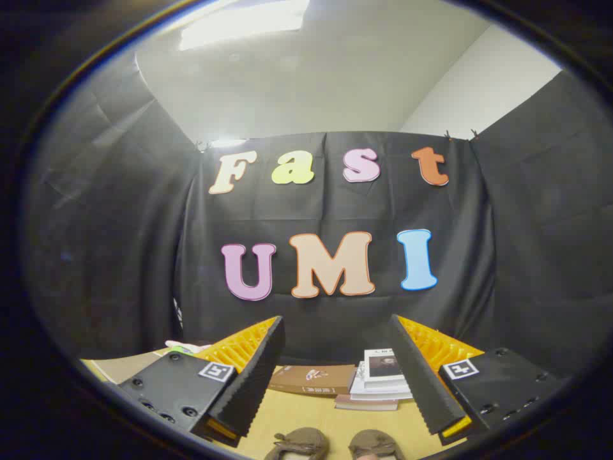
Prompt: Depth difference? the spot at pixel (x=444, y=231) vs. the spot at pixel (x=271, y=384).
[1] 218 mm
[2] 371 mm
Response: 2

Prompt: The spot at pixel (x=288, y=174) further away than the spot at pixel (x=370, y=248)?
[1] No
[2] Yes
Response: 2

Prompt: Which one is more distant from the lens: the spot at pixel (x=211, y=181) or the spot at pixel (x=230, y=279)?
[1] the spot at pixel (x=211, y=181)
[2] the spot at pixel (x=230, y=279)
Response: 1

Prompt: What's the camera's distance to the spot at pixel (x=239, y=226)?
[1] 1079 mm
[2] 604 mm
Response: 1

